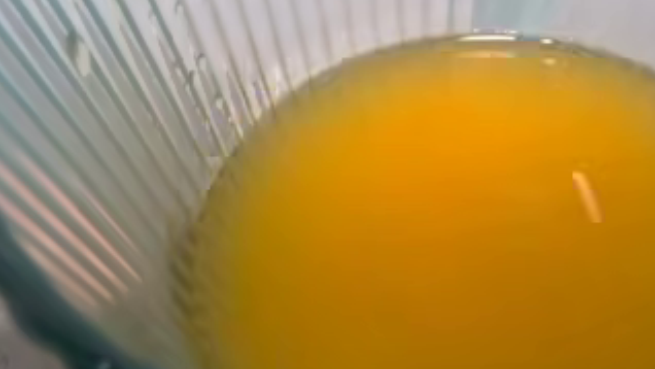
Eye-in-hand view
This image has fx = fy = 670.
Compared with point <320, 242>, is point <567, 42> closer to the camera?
no

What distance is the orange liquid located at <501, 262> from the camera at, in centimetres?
Roughly 12.6 cm from the viewpoint.

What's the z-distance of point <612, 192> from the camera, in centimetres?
Somewhere near 13.4 cm.

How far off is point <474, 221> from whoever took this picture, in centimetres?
Estimated at 13.2 cm.

